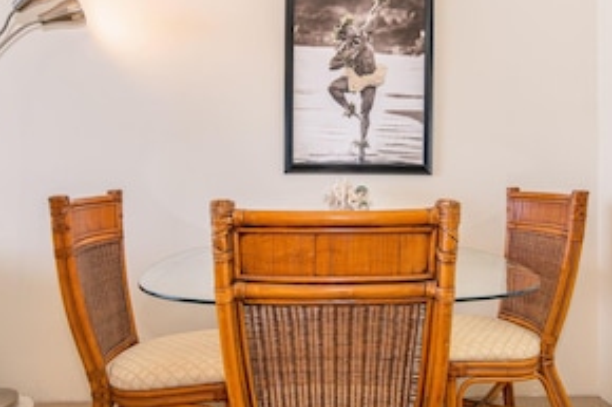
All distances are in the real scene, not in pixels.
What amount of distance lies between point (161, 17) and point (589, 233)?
2.35 metres

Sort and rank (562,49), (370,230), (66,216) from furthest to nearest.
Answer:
(562,49) → (66,216) → (370,230)

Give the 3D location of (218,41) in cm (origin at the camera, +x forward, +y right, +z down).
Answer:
(265, -41, -79)

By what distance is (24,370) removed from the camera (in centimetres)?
275

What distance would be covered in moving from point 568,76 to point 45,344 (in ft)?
9.38

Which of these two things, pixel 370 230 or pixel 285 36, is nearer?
pixel 370 230

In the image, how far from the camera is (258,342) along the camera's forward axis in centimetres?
111

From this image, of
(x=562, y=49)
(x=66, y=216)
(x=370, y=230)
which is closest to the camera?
(x=370, y=230)

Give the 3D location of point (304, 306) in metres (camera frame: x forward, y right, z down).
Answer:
(1.07, 0.01, 0.20)

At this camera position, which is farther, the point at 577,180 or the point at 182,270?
the point at 577,180

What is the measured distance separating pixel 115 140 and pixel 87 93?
0.26 m

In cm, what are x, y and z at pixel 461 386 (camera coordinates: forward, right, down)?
(189, 56, 65)

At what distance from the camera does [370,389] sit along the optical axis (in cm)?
110

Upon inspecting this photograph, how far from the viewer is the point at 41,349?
9.00ft

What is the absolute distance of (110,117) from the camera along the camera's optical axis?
2692mm

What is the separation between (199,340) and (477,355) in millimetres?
961

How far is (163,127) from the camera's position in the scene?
2675 millimetres

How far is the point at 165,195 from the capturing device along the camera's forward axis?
268 centimetres

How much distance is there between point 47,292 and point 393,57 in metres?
2.02

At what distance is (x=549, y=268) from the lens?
196cm

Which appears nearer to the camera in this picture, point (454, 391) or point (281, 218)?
point (281, 218)

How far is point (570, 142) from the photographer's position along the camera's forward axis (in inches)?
99.7

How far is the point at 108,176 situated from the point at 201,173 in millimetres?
448
